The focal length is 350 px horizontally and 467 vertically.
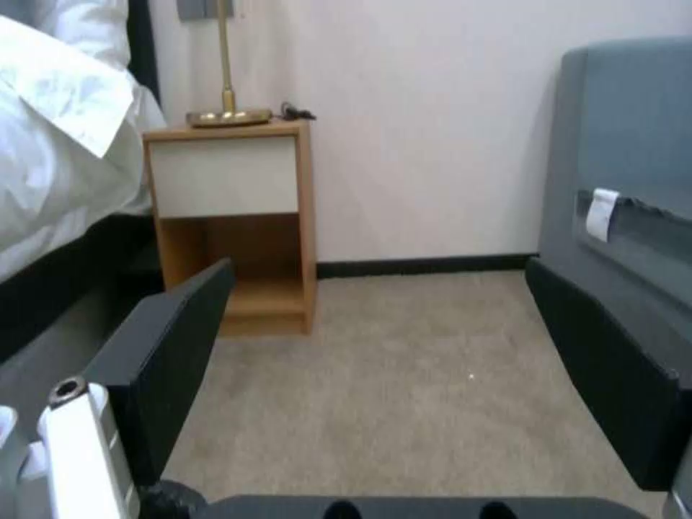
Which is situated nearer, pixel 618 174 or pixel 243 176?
pixel 243 176

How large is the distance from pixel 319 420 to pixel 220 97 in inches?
33.32

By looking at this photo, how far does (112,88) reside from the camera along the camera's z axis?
62.6 cm

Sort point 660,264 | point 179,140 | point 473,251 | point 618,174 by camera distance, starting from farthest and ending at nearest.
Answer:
point 473,251
point 618,174
point 179,140
point 660,264

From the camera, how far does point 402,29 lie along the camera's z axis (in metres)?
1.106

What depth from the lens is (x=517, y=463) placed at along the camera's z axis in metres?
0.641

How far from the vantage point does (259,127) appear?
85.9 cm

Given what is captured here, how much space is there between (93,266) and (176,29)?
63.3 centimetres

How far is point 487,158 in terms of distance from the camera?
1.209 meters

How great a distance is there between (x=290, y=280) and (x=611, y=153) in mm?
1009

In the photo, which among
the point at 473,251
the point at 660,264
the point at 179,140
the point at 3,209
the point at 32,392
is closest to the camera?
the point at 3,209

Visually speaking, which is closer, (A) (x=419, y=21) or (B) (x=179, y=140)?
(B) (x=179, y=140)

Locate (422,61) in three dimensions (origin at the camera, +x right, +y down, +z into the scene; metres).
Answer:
(0.235, -0.483, 1.129)

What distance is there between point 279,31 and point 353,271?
64.7 centimetres

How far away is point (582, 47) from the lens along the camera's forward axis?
1.030m

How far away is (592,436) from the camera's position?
2.244 ft

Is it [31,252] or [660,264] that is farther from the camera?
[660,264]

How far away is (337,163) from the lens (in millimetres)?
1207

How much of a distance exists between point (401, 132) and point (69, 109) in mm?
889

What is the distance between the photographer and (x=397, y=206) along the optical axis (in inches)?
49.08

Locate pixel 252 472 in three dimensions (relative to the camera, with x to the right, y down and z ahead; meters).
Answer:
(-0.176, 0.289, 0.643)

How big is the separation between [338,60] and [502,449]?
93.9 centimetres

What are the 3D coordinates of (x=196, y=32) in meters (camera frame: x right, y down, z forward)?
(-0.477, -0.541, 1.097)
